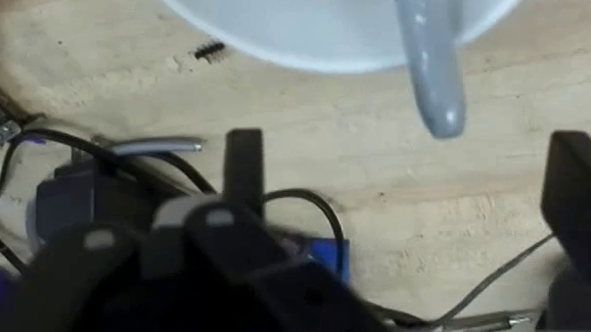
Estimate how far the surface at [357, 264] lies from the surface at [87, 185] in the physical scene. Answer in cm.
Approximately 17.9 cm.
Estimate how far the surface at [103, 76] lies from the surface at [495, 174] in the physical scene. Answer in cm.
Approximately 19.8 cm.
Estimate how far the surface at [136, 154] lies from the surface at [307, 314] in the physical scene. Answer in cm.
Approximately 30.5 cm.
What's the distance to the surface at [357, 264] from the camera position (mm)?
Approximately 465 mm.
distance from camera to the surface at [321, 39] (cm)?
Approximately 18.4 cm.
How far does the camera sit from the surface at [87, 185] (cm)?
Approximately 36.2 cm.
